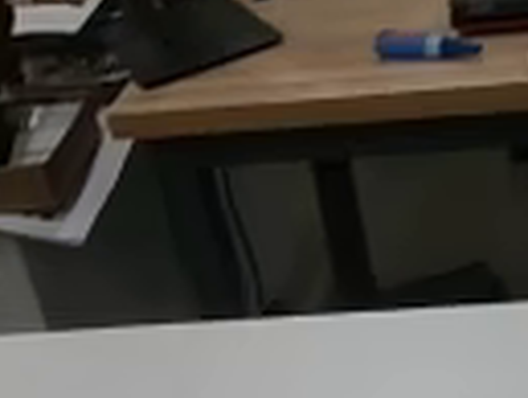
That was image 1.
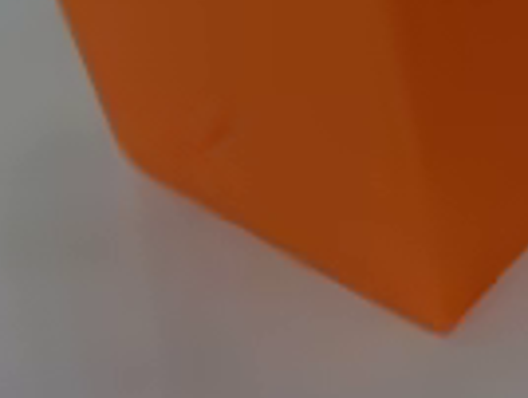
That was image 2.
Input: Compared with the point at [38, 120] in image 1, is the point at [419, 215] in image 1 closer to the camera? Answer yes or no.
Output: no
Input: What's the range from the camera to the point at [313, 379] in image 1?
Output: 0.65 m
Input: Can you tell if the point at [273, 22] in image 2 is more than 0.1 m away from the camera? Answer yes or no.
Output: yes
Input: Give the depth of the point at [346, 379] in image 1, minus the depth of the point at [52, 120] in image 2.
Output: 0.31 m
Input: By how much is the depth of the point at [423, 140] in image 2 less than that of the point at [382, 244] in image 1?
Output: 2.12 m
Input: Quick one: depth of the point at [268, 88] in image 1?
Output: 1.24 m
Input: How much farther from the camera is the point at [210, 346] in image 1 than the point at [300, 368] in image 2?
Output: 0.44 m
